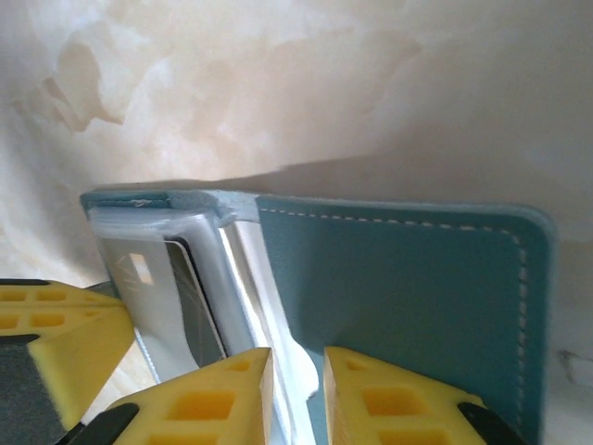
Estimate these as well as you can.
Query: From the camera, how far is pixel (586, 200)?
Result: Approximately 2.2 in.
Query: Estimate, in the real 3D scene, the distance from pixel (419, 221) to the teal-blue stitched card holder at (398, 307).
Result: Approximately 0.8 in.
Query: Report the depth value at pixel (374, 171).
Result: Approximately 2.9 in.
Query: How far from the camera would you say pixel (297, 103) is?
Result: Approximately 3.1 in.
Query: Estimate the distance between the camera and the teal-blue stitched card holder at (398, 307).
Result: Approximately 2.9 in.
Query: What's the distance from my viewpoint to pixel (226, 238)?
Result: Approximately 4.0 in.
